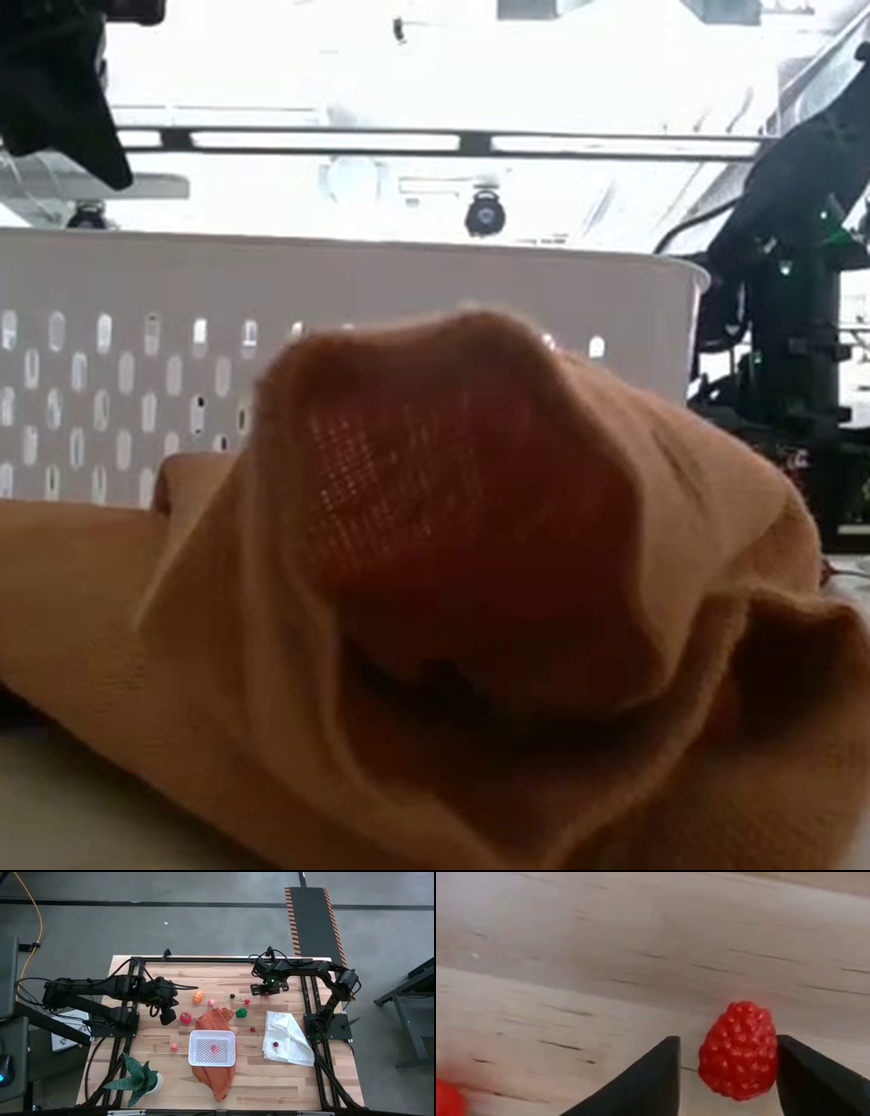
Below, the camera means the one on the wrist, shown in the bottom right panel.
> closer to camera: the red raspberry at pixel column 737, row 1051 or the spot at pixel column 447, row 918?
the red raspberry at pixel column 737, row 1051
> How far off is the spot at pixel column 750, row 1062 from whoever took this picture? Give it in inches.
3.6 inches
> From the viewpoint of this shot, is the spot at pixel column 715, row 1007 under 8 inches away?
yes
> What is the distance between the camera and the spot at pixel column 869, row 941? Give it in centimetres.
9.4 centimetres
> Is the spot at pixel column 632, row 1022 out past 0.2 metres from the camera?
no
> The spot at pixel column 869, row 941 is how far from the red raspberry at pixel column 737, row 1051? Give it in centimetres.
5.2 centimetres
